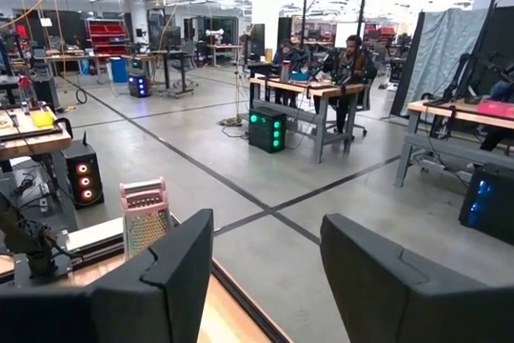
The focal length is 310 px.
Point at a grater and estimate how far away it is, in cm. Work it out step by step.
Pixel: (148, 218)
Edge pixels: (123, 222), (170, 214)
Size in the image = √((170 - 123)² + (222 - 214)²) = 48 px
Real size ≈ 11.5 cm
Distance = focal length × real size / size in the image = 310 × 11.5 / 48 = 74.3 cm
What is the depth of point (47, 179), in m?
2.46
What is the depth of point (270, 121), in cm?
372.3
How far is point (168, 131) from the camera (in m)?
4.54
